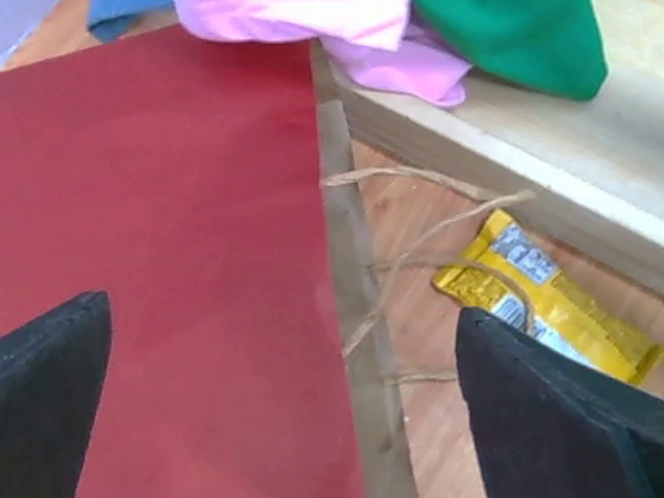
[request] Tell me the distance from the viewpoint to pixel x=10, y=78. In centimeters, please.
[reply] about 33.4 centimeters
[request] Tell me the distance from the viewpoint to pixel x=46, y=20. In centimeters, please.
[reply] about 51.5 centimeters
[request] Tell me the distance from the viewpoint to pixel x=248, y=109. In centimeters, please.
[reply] about 28.5 centimeters
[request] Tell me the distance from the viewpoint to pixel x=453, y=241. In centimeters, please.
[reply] about 42.2 centimeters
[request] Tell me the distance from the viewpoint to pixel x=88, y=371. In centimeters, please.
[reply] about 13.1 centimeters
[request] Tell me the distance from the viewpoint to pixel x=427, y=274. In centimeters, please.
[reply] about 41.6 centimeters
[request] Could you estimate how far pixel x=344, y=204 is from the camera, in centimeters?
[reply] about 41.9 centimeters
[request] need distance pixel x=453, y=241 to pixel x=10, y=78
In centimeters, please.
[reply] about 28.4 centimeters
